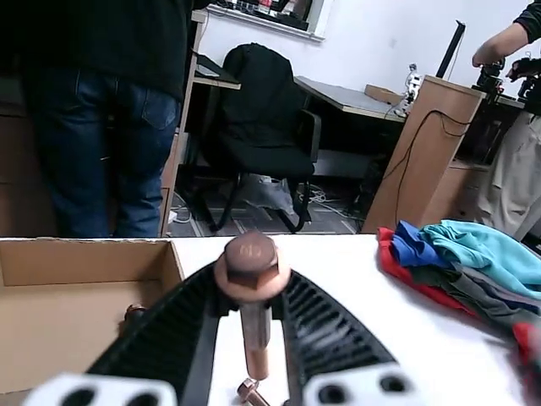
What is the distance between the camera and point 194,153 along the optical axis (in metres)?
2.180

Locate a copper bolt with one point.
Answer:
(247, 261)

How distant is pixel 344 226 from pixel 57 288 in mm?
1977

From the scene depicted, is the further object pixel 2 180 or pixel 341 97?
pixel 341 97

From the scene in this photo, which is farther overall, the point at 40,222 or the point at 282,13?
the point at 282,13

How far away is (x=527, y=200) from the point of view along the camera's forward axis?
63.88 inches

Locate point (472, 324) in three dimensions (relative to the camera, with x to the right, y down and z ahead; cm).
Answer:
(27.0, 16.4, 51.4)

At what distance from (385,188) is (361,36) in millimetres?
947

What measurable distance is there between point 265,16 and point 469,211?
143.5 cm

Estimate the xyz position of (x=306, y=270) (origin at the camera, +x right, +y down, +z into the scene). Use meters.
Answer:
(0.051, 0.098, 0.545)

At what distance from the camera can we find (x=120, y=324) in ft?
1.258

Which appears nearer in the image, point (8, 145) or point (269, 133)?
point (8, 145)

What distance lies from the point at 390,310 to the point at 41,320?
0.399 meters

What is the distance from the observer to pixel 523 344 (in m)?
0.462

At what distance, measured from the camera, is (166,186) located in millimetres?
1440

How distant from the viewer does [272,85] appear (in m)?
1.974

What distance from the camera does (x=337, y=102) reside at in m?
1.885

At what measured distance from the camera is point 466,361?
443mm
